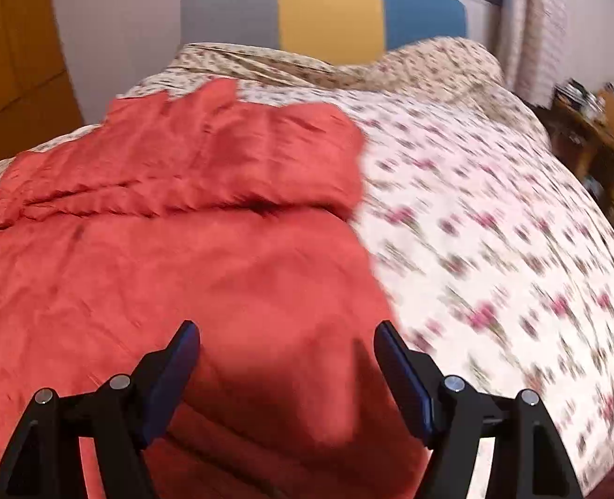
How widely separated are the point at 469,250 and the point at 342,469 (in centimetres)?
20.6

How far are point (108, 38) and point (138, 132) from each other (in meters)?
1.532

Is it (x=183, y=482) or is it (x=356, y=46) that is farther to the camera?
(x=356, y=46)

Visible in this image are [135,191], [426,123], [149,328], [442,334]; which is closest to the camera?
[149,328]

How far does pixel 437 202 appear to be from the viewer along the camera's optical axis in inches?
10.74

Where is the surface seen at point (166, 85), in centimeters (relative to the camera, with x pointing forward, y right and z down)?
(69.3, -41.5, -50.2)

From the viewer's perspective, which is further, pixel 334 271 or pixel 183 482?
pixel 334 271

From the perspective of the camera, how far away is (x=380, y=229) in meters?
0.245

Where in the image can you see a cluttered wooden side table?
[598, 127]

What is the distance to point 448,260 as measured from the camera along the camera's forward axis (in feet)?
0.723

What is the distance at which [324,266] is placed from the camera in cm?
17.4

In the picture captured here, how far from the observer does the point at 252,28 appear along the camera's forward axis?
807 mm

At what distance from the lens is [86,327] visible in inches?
5.38

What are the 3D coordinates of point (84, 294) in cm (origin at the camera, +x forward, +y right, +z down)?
(15.0, -15.1, 3.0)

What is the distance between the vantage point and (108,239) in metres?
0.181

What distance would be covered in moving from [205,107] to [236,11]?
0.817 m

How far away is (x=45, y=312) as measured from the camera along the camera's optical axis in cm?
13.7

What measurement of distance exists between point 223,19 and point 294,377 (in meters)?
1.167

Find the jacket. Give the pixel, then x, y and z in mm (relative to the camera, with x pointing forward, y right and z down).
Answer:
(154,267), at (172, -101, 12)
